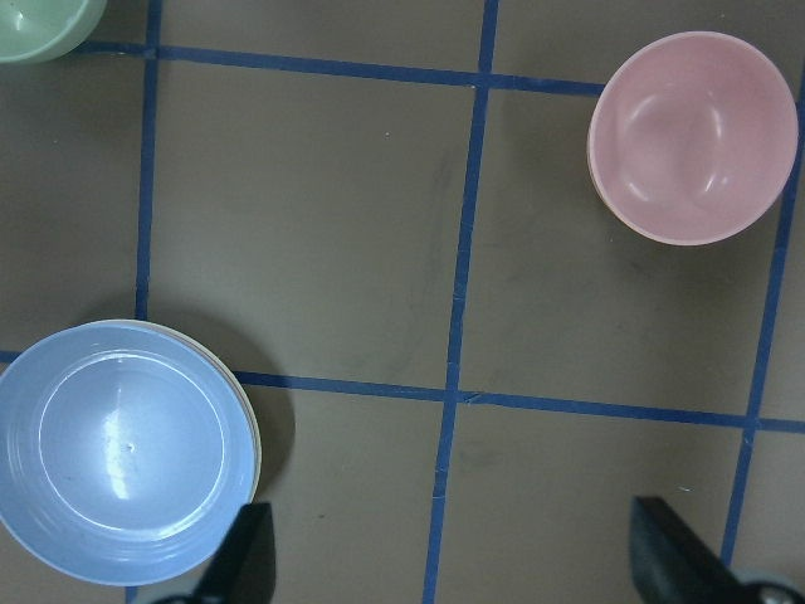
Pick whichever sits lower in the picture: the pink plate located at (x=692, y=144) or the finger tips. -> the finger tips
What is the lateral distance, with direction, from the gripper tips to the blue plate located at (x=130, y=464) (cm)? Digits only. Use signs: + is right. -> -23.1
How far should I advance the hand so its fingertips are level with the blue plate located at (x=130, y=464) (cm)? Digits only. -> 29.2
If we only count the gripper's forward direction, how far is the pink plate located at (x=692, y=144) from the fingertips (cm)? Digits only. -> 28.2
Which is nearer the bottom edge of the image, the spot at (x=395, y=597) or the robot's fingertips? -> the spot at (x=395, y=597)
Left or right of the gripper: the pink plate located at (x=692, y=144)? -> right
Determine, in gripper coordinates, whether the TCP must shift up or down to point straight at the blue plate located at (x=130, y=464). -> down
